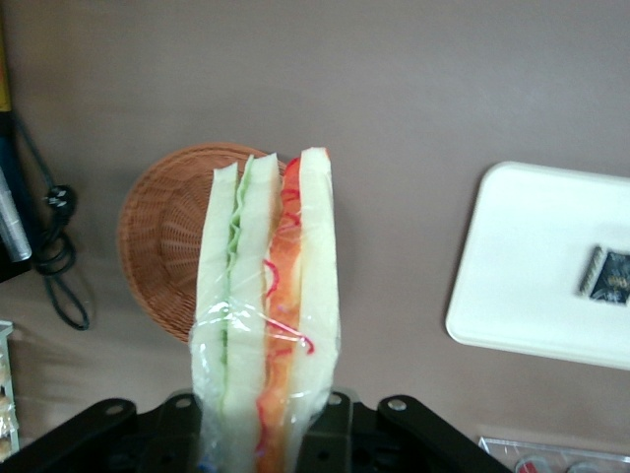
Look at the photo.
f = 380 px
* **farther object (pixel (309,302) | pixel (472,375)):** Pixel (472,375).
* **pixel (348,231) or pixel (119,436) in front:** Pixel (119,436).
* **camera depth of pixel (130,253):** 512 mm.
